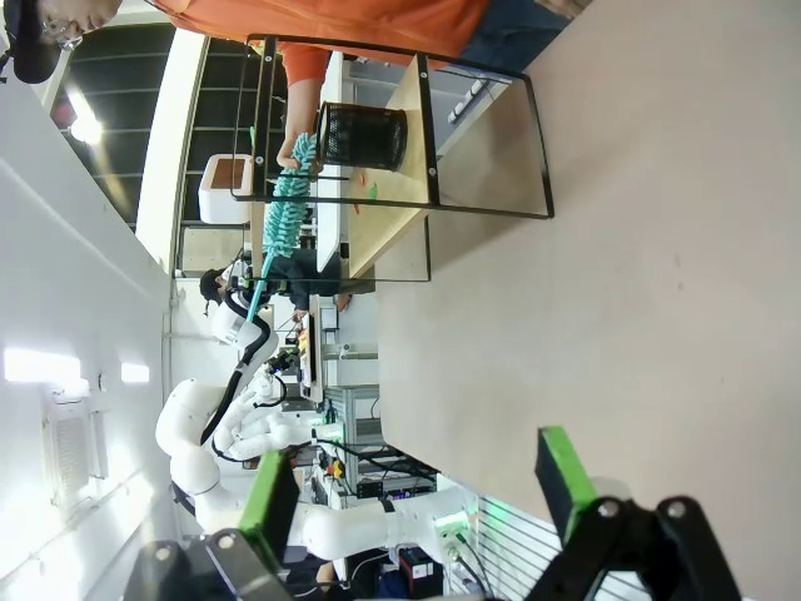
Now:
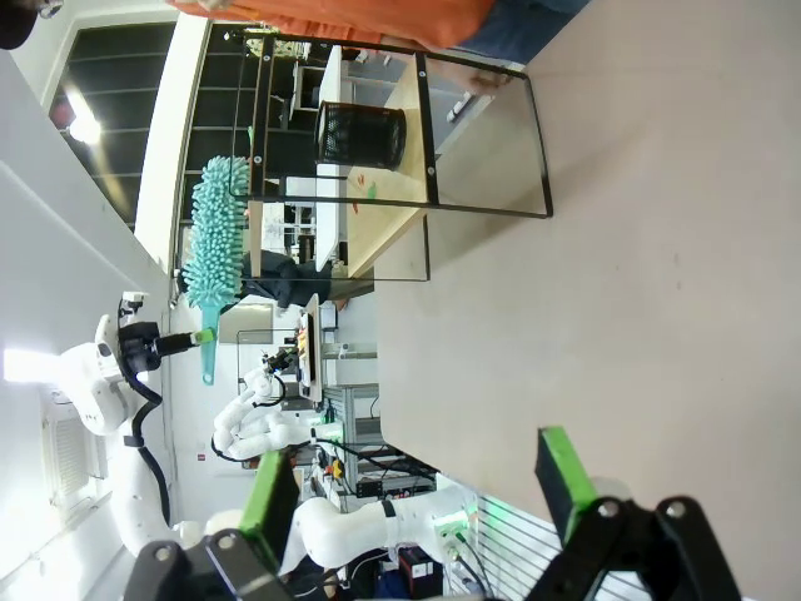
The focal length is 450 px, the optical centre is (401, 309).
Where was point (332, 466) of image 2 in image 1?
[332, 466]
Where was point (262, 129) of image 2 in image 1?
[263, 130]
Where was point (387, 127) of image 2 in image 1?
[388, 127]
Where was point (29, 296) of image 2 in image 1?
[30, 295]
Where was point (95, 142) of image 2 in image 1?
[96, 142]
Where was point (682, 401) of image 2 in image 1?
[682, 401]
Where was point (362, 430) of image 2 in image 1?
[362, 430]
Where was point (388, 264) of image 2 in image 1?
[389, 265]
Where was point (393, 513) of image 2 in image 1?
[393, 513]
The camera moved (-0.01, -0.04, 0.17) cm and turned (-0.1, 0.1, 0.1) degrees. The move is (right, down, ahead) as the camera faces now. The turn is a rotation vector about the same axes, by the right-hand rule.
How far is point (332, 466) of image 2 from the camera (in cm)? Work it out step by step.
Match in image 1: (332, 466)
Lens distortion: small
Without the rotation = (332, 466) rotated by (0.1, -0.1, -0.1) degrees = (332, 465)
Disparity in y = 465 - 466 = -1 px, too small to triangulate
Estimated depth ≈ 245.1 cm
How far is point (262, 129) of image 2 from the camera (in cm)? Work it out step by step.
Match in image 1: (263, 130)
Lens distortion: too large to triangulate
Estimated depth ≈ 40.9 cm
